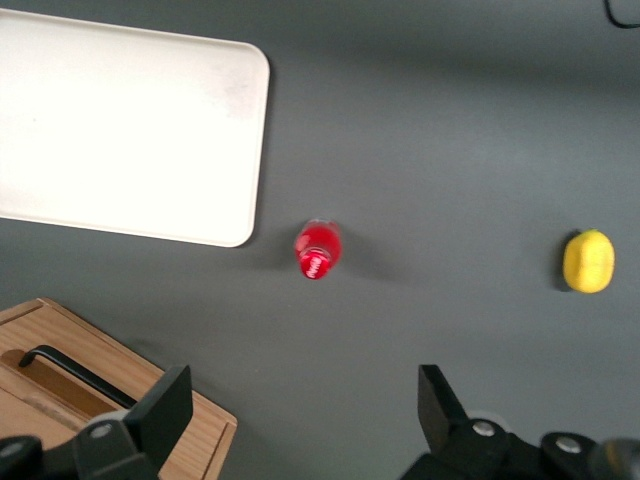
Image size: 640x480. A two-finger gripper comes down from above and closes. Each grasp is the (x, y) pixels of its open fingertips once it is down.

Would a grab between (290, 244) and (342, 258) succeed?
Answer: Yes

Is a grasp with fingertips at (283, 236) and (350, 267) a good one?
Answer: Yes

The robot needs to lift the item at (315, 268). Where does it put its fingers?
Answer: [[291, 248], [339, 253]]

